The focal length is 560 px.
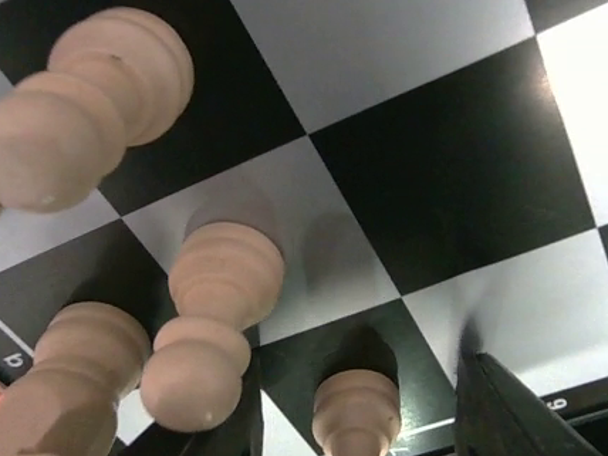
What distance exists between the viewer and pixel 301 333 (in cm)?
9.5

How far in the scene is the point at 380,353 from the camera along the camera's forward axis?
96 mm

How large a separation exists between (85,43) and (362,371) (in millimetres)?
67

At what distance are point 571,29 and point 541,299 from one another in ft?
0.142

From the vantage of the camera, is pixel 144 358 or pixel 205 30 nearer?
pixel 205 30

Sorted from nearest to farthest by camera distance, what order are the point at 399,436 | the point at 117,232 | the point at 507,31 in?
the point at 507,31
the point at 117,232
the point at 399,436

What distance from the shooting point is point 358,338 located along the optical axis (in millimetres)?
95

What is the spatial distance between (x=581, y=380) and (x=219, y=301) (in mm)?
66

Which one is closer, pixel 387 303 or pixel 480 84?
pixel 480 84

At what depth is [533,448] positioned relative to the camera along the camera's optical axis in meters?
0.060

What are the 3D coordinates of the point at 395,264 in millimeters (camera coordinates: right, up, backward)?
(14, -6, -86)

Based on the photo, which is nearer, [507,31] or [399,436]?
[507,31]

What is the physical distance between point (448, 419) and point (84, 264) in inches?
2.76

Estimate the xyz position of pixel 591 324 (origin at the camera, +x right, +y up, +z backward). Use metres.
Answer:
(0.048, -0.016, -0.089)

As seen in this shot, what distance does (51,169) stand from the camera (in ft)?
0.164

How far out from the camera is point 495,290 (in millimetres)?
86

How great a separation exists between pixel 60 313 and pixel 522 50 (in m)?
0.081

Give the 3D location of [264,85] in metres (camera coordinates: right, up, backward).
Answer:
(-0.005, 0.018, -0.071)

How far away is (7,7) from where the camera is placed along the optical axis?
6.9cm

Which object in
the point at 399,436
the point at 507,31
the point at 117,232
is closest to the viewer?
the point at 507,31

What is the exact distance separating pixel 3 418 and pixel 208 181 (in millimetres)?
41

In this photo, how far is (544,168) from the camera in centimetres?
7.4

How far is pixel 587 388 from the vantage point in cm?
9.7
